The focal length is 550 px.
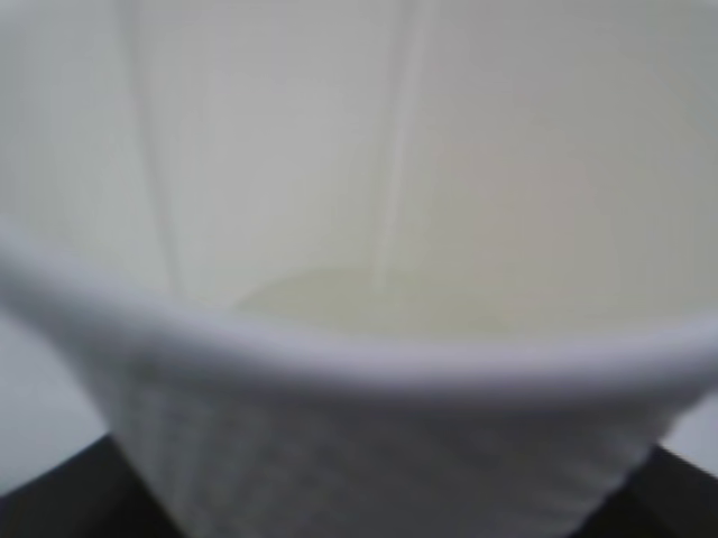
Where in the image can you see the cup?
(359, 371)

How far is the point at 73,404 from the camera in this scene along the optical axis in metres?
0.217

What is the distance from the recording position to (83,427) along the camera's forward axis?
0.209 m
